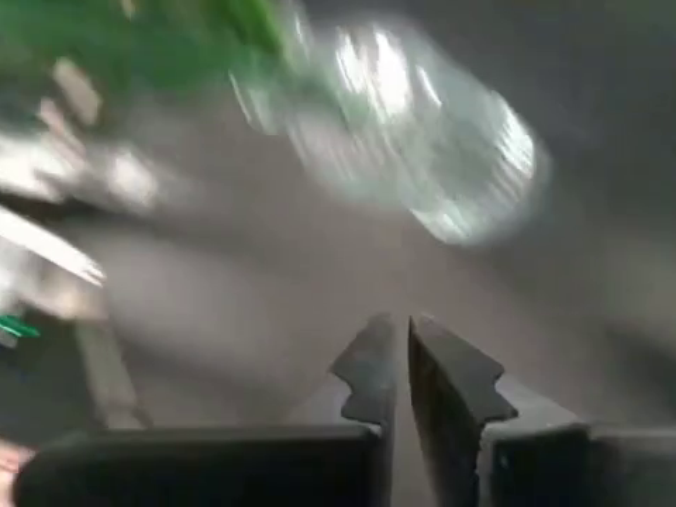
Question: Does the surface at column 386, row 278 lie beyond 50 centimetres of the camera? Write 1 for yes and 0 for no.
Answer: 0

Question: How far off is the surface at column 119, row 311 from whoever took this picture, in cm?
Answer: 50.9 centimetres

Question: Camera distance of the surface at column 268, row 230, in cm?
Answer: 34.0 centimetres

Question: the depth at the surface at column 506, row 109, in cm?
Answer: 21.9 centimetres

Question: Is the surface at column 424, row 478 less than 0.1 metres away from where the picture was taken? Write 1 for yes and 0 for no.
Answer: 0

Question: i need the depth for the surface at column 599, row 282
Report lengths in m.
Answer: 0.181 metres

